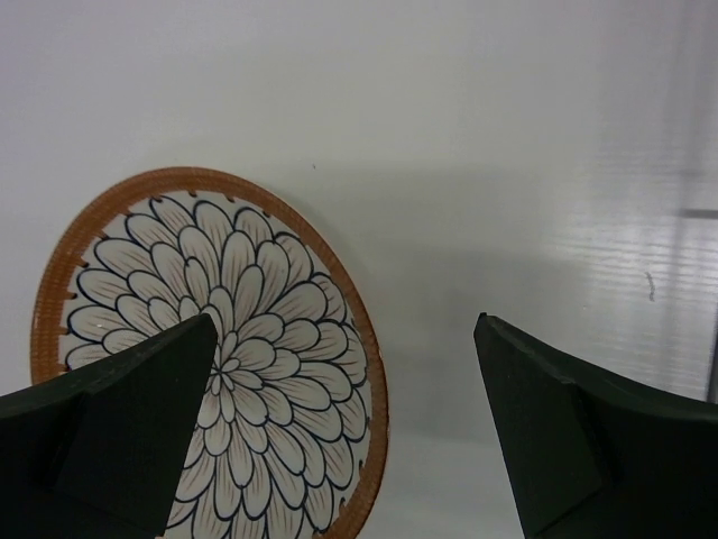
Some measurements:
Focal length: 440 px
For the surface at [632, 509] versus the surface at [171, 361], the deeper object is the surface at [171, 361].
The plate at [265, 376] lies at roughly 22cm from the camera.
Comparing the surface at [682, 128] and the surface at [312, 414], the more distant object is the surface at [312, 414].
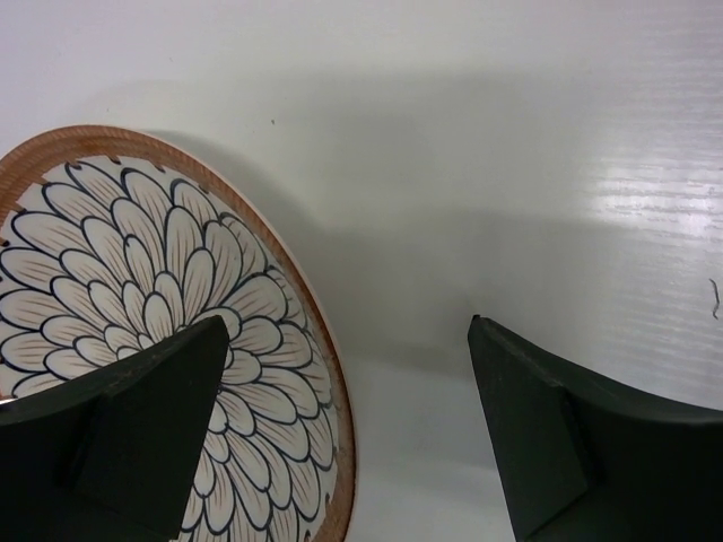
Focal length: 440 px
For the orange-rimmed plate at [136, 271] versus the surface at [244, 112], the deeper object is the orange-rimmed plate at [136, 271].
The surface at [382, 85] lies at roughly 14cm from the camera.
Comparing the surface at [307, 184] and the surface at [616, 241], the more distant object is the surface at [307, 184].
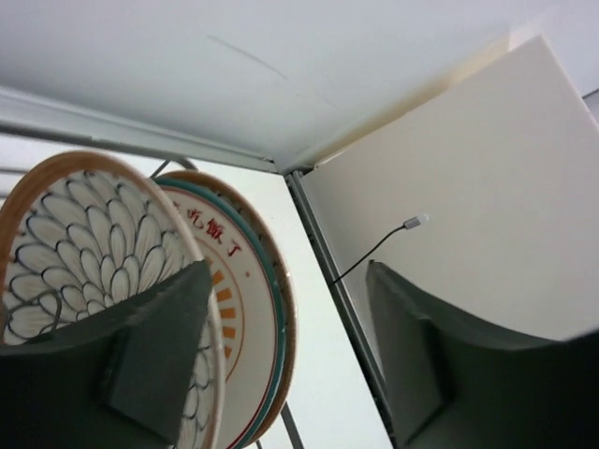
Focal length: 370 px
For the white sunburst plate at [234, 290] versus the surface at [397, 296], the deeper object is the white sunburst plate at [234, 290].
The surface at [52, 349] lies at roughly 6cm from the camera.
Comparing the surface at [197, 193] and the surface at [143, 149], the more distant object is the surface at [143, 149].
